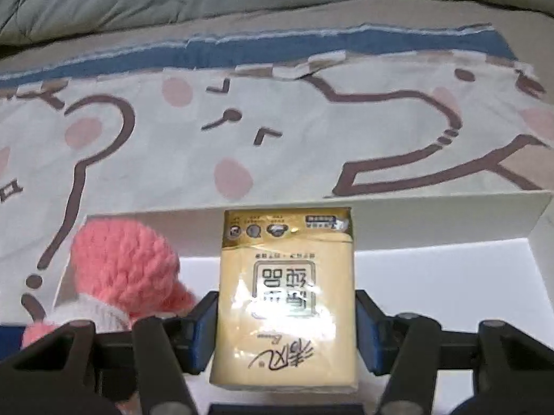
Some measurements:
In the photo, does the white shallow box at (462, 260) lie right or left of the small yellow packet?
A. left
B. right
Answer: B.
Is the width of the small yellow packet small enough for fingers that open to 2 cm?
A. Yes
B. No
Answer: B.
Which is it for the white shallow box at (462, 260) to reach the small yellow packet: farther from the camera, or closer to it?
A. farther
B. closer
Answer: B.
